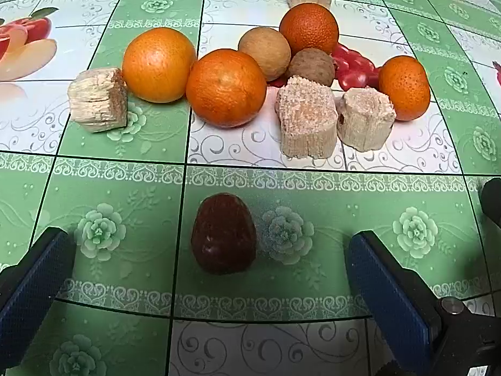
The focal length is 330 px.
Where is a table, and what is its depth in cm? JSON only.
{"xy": [117, 170], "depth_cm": 13.3}
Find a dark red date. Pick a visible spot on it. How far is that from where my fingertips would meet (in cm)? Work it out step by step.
Where the fingertips would meet: pixel (210, 231), depth ≈ 13.1 cm
Dark red date: pixel (224, 233), depth ≈ 10.4 cm
Ahead = object depth − fingertip depth = 10.4 − 13.1 = -2.7 cm
Right of the fingertips ≈ 0.5 cm
Down from the fingertips ≈ -0.6 cm
Distance = √(ahead² + right² + down²) = √((-2.7)² + 0.5² + (-0.6)²) = 2.8 cm
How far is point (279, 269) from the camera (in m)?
0.11
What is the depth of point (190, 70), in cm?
13.9
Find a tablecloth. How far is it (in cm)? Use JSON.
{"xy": [117, 213], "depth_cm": 12.2}
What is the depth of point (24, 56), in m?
0.18
